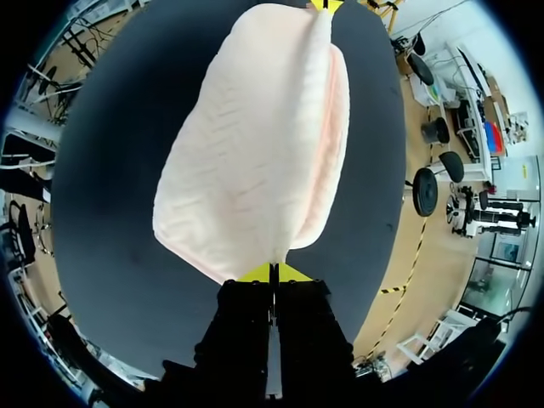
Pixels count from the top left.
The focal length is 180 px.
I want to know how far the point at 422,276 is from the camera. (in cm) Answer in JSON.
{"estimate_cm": 133.9}
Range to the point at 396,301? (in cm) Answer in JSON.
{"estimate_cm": 126.9}
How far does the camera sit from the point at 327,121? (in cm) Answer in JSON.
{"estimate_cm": 22.5}
